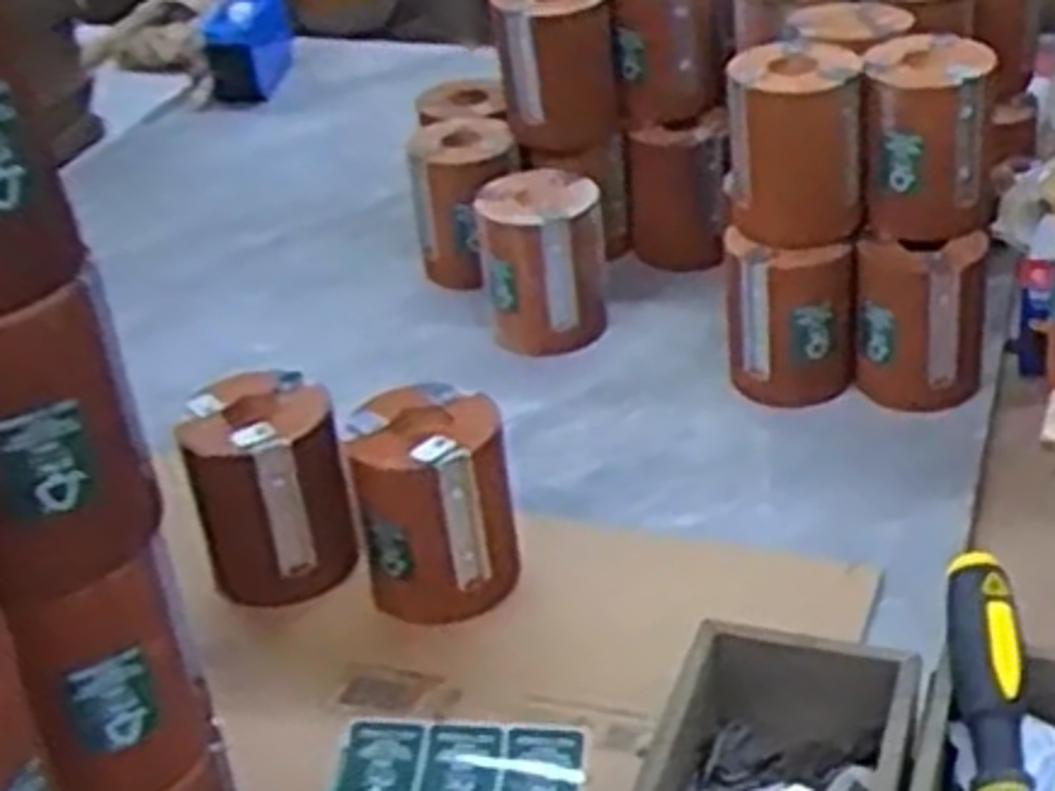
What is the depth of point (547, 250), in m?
0.995
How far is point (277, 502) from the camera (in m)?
0.794
